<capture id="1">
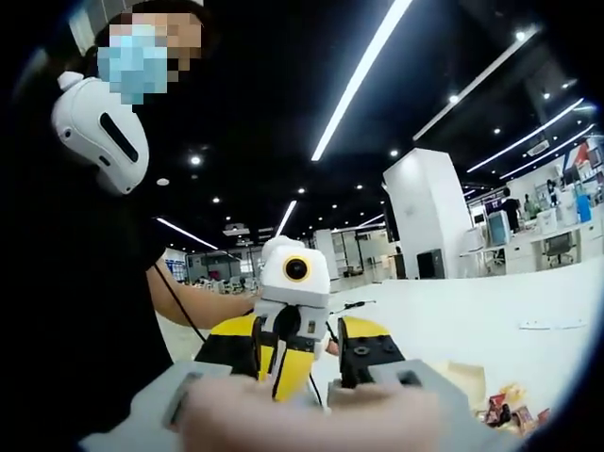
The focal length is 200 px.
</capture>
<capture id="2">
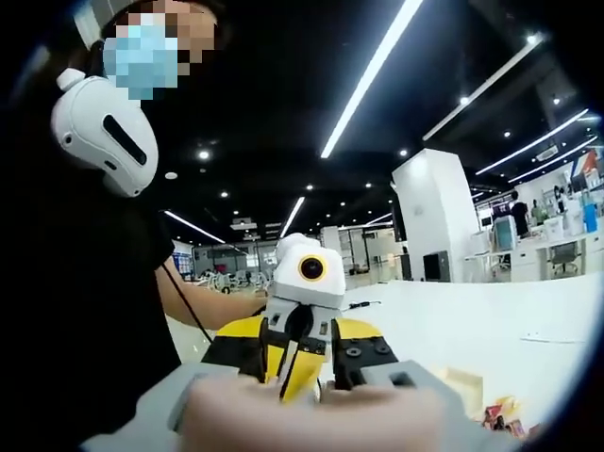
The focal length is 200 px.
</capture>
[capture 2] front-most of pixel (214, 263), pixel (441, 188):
Pixel (441, 188).
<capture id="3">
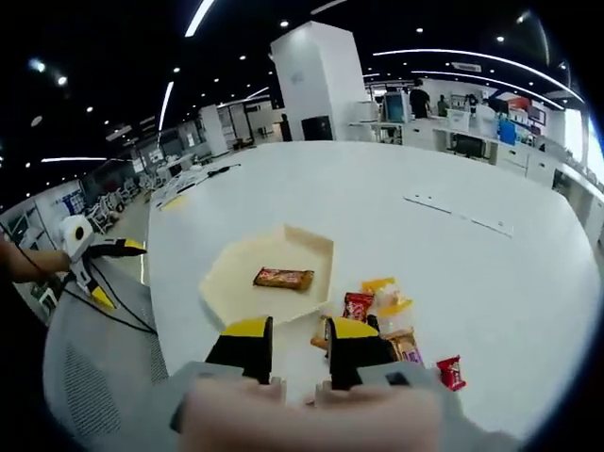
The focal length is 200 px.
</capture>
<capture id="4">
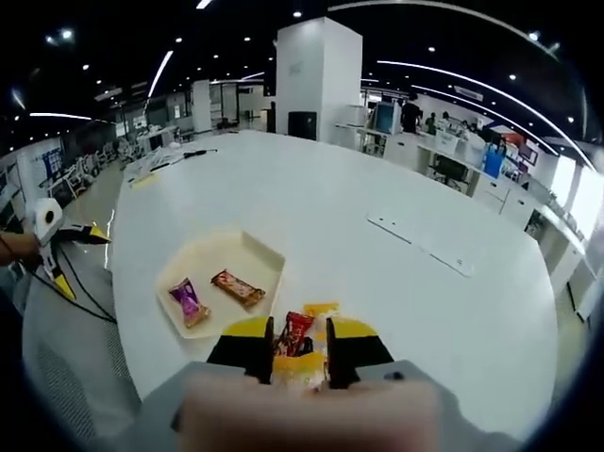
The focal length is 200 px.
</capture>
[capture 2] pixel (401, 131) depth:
245 cm.
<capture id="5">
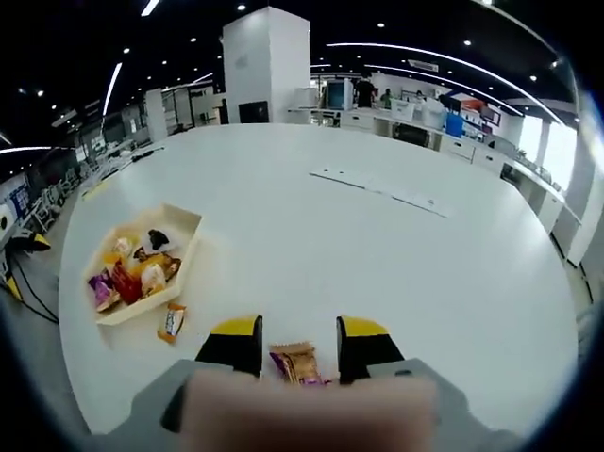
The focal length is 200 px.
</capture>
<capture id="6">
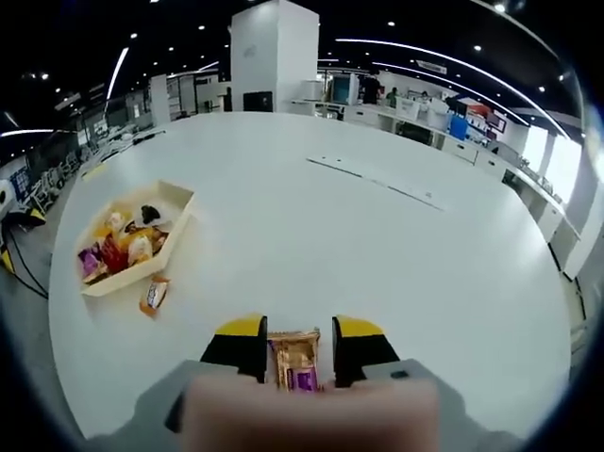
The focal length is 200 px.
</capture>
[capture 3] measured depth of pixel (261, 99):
519 cm.
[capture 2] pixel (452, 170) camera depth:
258 cm.
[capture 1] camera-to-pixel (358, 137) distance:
268 cm.
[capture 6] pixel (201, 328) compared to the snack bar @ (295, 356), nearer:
The snack bar @ (295, 356).
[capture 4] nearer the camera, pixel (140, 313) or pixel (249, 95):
Pixel (140, 313).
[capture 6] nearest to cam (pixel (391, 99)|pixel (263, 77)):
Pixel (263, 77).
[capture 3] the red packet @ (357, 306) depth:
22 cm.
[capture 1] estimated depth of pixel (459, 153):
299 cm.
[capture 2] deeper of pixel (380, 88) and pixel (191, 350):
Pixel (191, 350).
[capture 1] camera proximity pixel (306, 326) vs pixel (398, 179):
Pixel (306, 326).
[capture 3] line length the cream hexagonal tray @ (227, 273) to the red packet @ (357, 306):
21 cm.
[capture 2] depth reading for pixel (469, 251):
233 cm.
